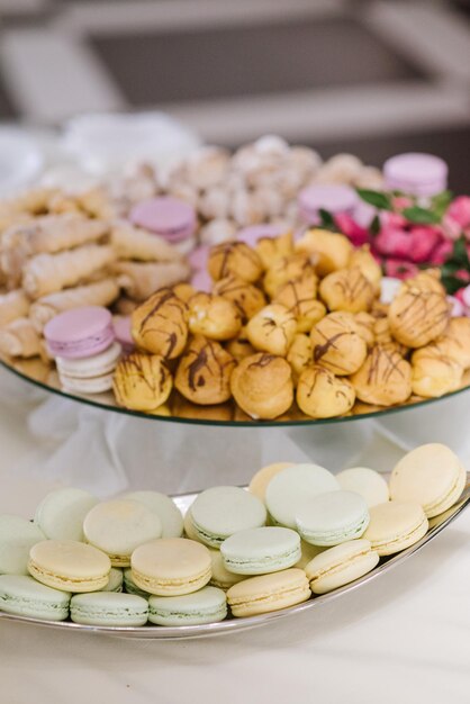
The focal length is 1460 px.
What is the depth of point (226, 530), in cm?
81.3
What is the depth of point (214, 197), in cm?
121.3
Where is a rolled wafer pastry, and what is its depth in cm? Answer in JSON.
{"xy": [64, 269], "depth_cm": 105.0}
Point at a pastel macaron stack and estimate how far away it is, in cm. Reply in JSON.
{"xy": [83, 349], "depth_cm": 96.4}
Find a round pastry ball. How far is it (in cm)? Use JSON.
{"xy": [161, 324], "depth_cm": 95.5}
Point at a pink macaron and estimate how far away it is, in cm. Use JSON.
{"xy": [80, 332], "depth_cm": 96.8}
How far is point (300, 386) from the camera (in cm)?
93.0
